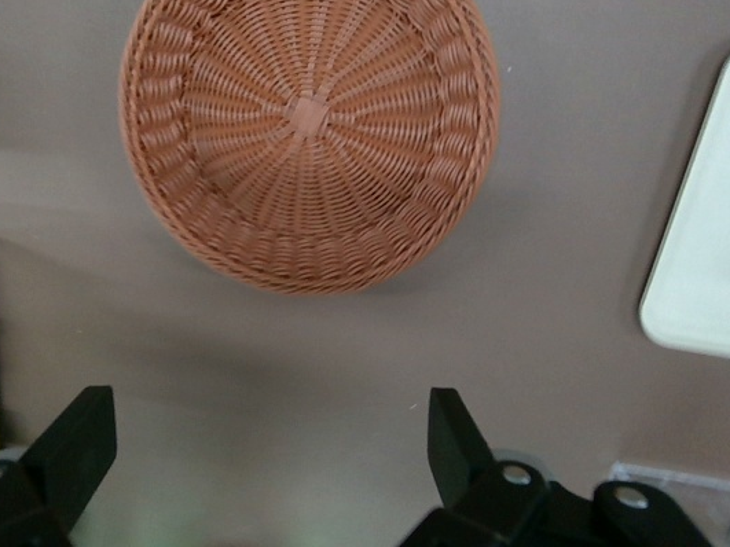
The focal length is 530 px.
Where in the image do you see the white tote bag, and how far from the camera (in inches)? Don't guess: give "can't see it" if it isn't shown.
can't see it

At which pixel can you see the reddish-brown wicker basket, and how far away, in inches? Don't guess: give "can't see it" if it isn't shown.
column 311, row 96, 18 inches

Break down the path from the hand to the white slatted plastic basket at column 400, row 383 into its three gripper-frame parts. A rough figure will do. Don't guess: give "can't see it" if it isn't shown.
can't see it

